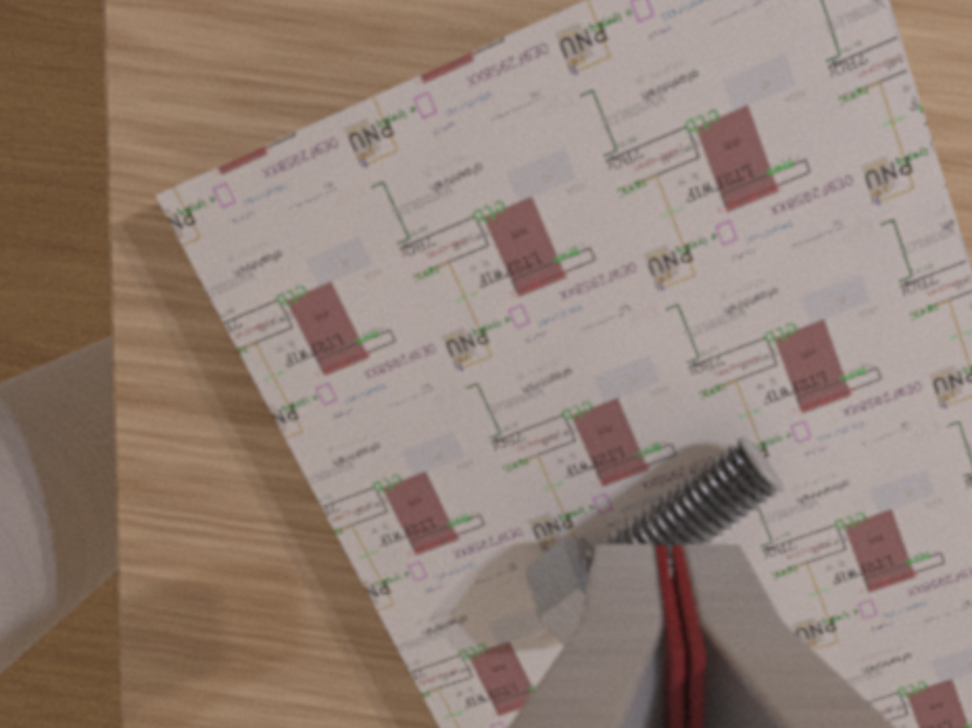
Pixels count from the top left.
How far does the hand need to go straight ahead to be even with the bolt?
6.6 centimetres
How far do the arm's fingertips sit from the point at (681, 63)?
11.8 centimetres
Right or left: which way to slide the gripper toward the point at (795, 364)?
Right
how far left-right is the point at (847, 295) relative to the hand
4.7 centimetres right
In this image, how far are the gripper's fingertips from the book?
8.7 centimetres
